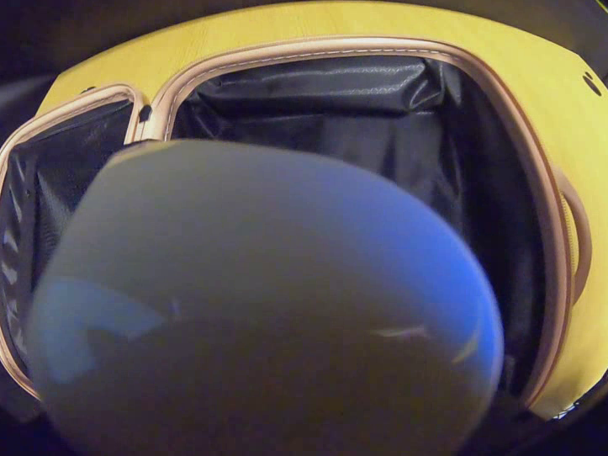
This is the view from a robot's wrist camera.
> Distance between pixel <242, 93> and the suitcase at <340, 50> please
The distance is about 7.8 centimetres.
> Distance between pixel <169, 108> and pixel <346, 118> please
The distance is about 13.0 centimetres.
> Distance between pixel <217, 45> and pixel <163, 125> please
The distance is about 18.7 centimetres.
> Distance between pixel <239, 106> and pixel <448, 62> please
The distance is about 16.6 centimetres.
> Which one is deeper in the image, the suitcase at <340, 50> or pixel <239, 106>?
Pixel <239, 106> is more distant.
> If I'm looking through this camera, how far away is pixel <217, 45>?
Pixel <217, 45> sits about 22.9 centimetres away.
